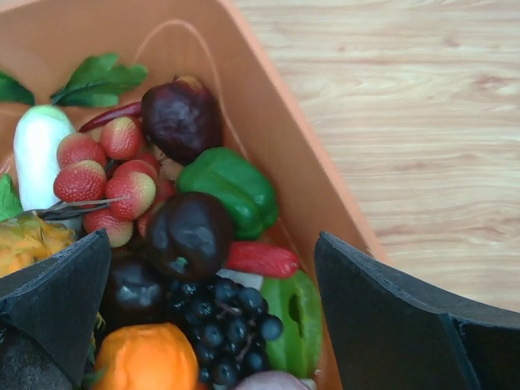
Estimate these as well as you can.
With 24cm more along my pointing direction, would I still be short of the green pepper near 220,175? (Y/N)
N.
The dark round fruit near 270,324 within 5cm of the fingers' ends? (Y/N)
N.
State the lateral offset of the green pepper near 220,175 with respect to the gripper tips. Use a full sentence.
Taken left-right from the claw, the green pepper near 220,175 is located 0.5cm right.
